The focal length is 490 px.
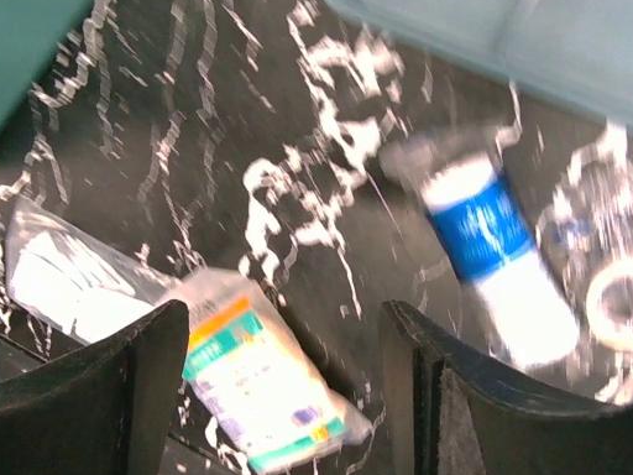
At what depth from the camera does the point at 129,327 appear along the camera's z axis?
11.5cm

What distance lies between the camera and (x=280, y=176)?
0.781 ft

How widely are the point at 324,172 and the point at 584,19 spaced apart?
11.6cm

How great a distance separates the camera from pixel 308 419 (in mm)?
253

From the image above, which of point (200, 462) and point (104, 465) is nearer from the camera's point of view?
point (104, 465)

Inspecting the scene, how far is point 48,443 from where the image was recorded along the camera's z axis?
0.066m

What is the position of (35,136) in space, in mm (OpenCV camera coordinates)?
(-169, -61, 289)

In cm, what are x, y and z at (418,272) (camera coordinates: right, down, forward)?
(4.8, 1.7, 22.8)

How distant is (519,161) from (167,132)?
171 millimetres

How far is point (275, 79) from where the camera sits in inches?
8.77

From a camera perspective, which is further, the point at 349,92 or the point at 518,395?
the point at 349,92

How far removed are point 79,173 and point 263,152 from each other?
0.125 meters

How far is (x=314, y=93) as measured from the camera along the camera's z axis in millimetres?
218

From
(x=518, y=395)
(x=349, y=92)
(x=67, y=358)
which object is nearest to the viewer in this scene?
(x=518, y=395)

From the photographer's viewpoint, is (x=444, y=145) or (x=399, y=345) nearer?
(x=399, y=345)

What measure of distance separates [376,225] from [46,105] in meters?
0.203

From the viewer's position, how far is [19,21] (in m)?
0.218

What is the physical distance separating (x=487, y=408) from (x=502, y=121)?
0.152 metres

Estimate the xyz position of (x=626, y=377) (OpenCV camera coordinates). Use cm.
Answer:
(13.4, 6.1, 20.8)

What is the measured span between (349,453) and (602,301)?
0.165 meters

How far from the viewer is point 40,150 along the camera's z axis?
292mm

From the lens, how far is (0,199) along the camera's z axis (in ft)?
1.051

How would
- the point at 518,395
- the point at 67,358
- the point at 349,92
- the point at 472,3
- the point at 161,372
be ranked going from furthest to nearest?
the point at 349,92
the point at 472,3
the point at 161,372
the point at 67,358
the point at 518,395
